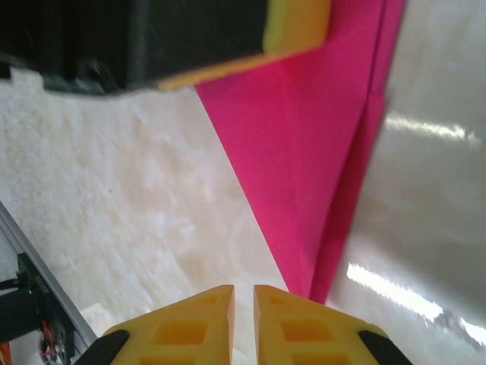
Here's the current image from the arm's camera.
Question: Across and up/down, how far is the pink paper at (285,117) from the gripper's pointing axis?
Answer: 1.7 centimeters to the right / 4.4 centimeters up

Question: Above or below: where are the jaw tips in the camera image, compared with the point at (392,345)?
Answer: above

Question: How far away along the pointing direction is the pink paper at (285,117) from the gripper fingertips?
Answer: approximately 5.4 centimeters

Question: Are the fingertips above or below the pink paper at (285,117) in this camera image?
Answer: below

